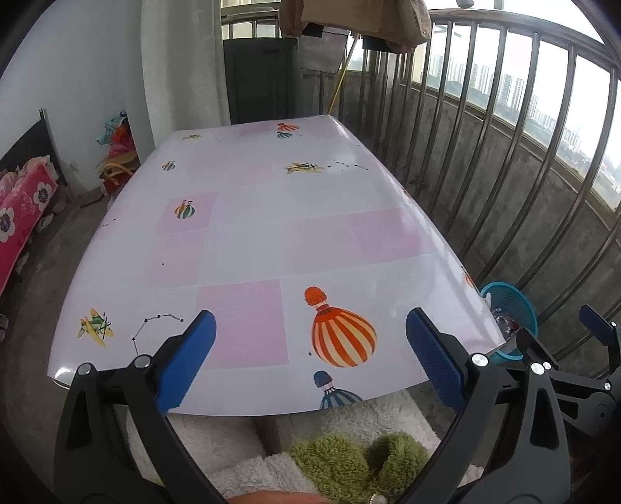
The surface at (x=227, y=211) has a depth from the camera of 13.5 inches.
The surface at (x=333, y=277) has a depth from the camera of 10.2 inches.
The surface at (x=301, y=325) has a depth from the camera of 8.6 inches.
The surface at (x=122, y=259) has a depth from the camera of 10.5 inches.
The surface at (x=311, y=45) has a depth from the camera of 40.0 inches.
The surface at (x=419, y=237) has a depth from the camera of 12.0 inches.
